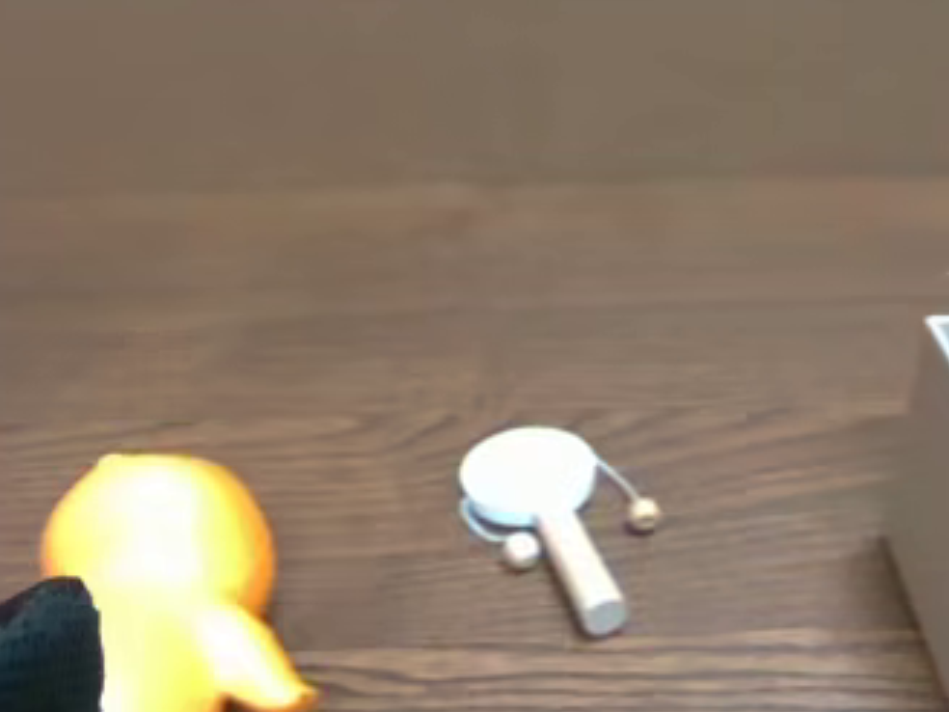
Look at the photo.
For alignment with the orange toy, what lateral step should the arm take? 0.114 metres to the left
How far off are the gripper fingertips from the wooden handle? around 0.208 metres
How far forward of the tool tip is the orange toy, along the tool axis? around 0.135 metres
